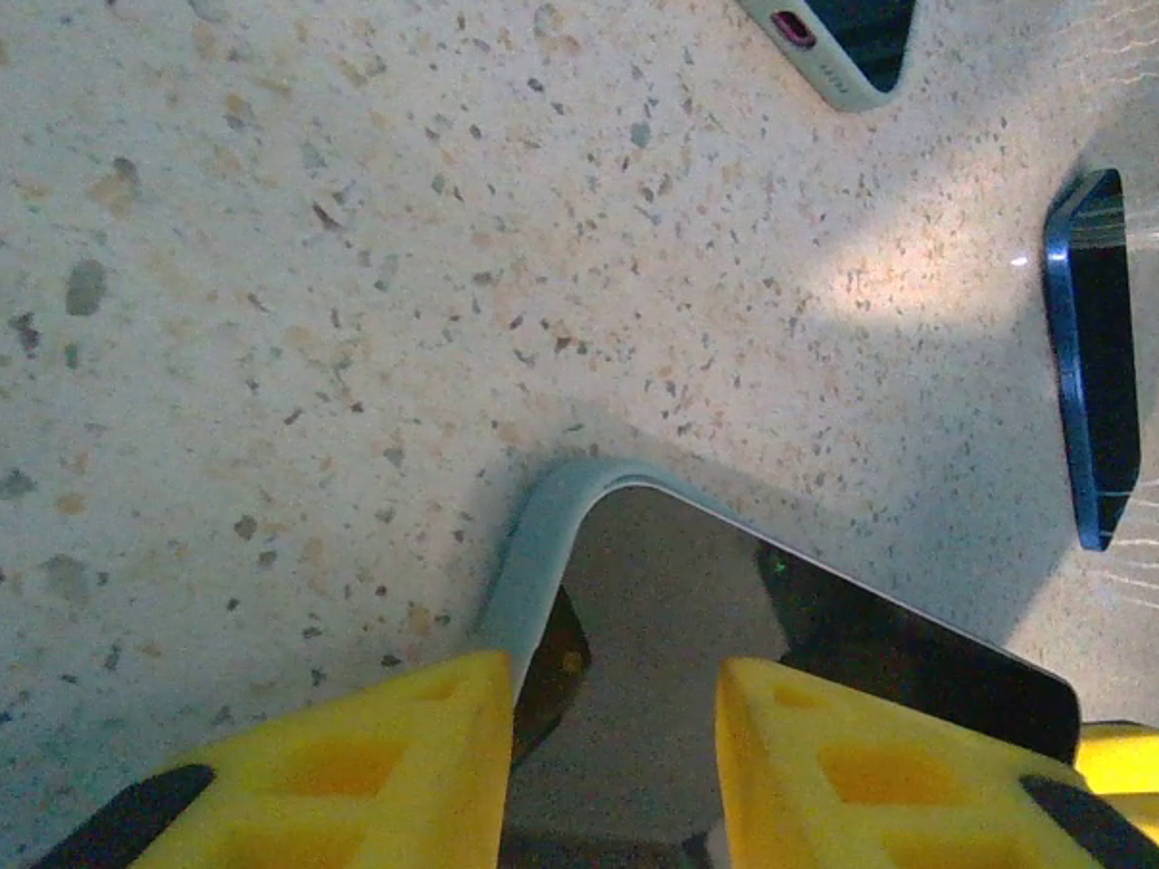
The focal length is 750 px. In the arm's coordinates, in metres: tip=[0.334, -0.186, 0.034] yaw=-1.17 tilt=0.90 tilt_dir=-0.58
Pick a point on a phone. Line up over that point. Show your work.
Phone: pixel (1085, 235)
Going straight down, the gripper lands at: (549, 672)
Gap right in the image ≈ 0.248 m
Gap up in the image ≈ 0.098 m
Image right, in the arm's axes = (cos(yaw), sin(yaw)) = (cos(-1.17), sin(-1.17)) = (0.390, -0.921)
Image up, in the arm's axes = (-sin(yaw), cos(yaw)) = (0.921, 0.390)
Move = gap right · image right + gap up · image up = 0.248 · (0.390, -0.921) + 0.098 · (0.921, 0.390) = (0.187, -0.190) m
Target = tip + move = (0.334, -0.186) + (0.187, -0.190) = (0.521, -0.376) m
Distance to move = √(0.187² + (-0.190)²) = 0.267 m
Lined up before moving (within 0.02 m)? 0.267 ≥ 0.02, so no
